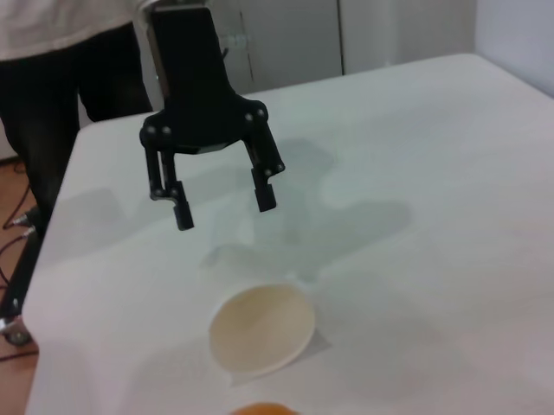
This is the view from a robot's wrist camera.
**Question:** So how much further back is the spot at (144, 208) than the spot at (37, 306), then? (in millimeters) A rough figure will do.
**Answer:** 110mm

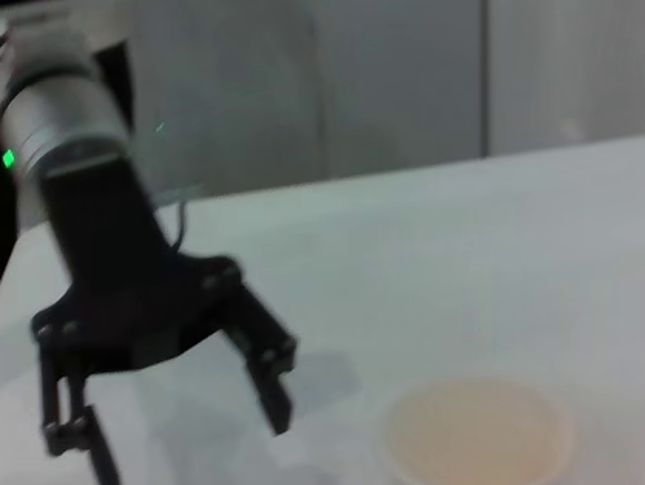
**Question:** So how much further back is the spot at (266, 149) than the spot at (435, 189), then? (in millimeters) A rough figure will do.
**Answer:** 957mm

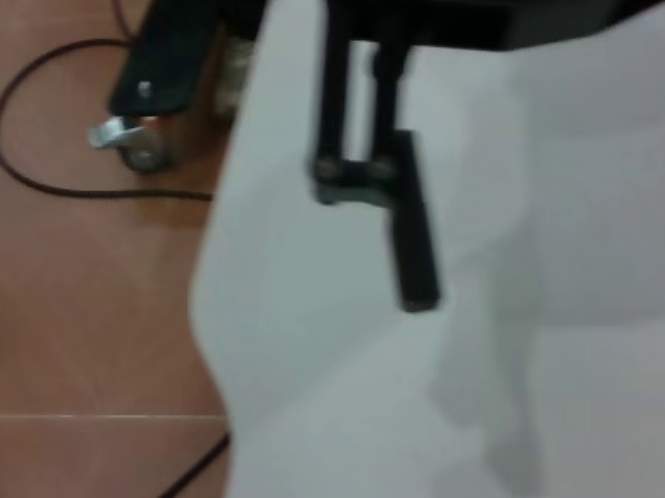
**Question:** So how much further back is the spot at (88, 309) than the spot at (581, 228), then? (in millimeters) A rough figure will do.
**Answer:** 989mm

